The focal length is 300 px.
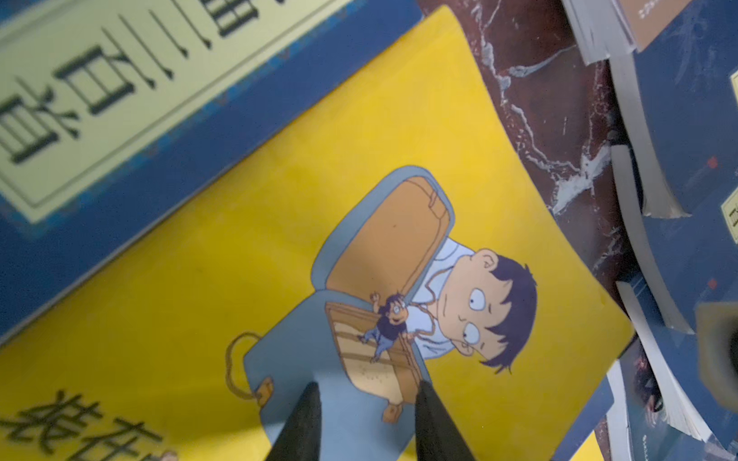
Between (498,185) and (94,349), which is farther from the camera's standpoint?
(498,185)

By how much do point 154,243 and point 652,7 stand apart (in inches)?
7.53

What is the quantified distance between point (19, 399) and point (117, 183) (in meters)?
0.051

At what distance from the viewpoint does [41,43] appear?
0.197 ft

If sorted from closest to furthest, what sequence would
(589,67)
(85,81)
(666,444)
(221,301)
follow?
(85,81)
(221,301)
(589,67)
(666,444)

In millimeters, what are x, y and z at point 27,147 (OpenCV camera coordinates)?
(-70, -16, 62)

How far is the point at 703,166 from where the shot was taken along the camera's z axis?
6.68 inches

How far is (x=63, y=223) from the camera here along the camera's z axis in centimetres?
6.6

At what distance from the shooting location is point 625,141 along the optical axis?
177 millimetres

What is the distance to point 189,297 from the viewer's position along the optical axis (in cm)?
8.1

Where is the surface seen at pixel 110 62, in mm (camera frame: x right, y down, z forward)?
(-56, -34, 65)

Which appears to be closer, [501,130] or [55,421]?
[55,421]

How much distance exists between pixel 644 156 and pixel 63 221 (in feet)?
0.786

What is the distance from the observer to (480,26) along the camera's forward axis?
0.392 feet

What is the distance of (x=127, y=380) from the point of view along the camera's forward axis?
3.08 inches

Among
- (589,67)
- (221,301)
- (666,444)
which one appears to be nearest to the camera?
(221,301)

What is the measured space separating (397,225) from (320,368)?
0.161ft

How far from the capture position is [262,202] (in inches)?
3.31

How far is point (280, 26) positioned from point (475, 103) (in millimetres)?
67

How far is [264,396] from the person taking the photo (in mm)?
92

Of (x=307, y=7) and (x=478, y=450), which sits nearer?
(x=307, y=7)

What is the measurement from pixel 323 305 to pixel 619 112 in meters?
0.193

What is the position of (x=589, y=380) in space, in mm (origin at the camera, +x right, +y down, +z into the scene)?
(91, 58, 128)
